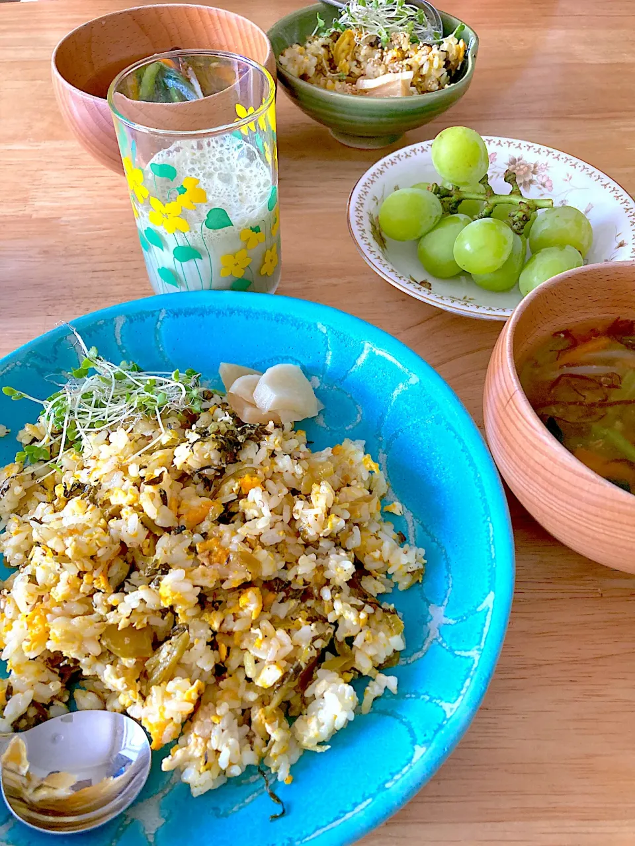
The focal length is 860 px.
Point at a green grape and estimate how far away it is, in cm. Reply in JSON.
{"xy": [561, 230], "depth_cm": 42.3}
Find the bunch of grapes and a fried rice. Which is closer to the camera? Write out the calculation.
Bunch of grapes: pixel (483, 223), depth ≈ 40.6 cm
Fried rice: pixel (372, 62), depth ≈ 51.9 cm
Depths: 40.6 < 51.9
Answer: bunch of grapes
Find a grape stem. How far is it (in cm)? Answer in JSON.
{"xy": [493, 201], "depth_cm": 43.2}
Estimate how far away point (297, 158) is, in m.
0.527
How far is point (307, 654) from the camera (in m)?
0.323
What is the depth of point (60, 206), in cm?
49.7
